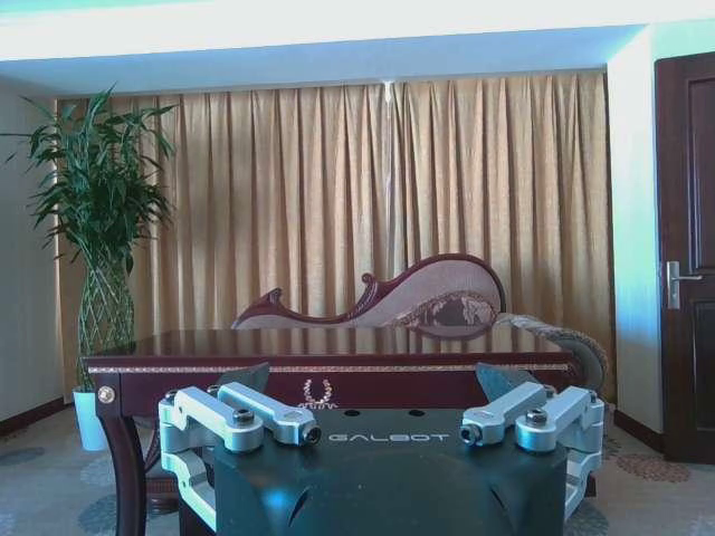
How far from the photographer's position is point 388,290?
2666 millimetres

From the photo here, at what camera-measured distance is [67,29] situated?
2.488 meters

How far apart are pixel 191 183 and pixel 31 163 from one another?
1.085 metres

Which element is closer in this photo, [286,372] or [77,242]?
[286,372]

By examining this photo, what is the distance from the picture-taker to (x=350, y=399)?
104.8 cm

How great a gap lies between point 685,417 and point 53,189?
3.559m

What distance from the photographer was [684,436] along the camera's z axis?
212.8cm

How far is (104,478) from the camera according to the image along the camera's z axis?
2.167 metres

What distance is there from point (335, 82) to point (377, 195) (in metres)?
0.857

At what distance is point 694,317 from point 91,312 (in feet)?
10.600

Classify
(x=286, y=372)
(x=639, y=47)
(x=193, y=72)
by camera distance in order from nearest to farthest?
1. (x=286, y=372)
2. (x=639, y=47)
3. (x=193, y=72)

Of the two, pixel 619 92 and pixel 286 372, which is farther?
pixel 619 92

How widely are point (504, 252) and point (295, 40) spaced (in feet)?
6.423

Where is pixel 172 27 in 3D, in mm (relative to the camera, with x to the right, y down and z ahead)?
(-1022, -1378, 2448)

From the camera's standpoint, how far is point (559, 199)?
10.270ft

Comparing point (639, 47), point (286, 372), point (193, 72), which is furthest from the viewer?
point (193, 72)

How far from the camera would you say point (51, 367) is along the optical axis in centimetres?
321.5

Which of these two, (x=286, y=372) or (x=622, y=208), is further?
(x=622, y=208)

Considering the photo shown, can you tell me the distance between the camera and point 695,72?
213.5 cm

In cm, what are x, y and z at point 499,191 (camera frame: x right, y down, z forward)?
(105.5, -57.3, 314.8)

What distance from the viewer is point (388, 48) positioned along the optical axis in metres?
2.511

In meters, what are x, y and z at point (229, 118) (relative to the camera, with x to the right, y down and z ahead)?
(-0.926, -1.137, 3.255)

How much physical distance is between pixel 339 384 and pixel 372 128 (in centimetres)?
250.8
